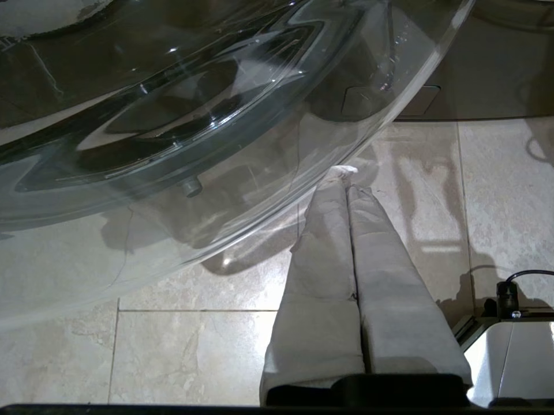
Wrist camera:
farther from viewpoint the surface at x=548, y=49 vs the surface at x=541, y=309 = The surface at x=541, y=309
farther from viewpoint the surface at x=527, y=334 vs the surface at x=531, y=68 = The surface at x=531, y=68
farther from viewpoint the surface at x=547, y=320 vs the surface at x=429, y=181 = The surface at x=429, y=181
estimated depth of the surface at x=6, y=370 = 726 mm
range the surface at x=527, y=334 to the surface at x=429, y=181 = 378 mm
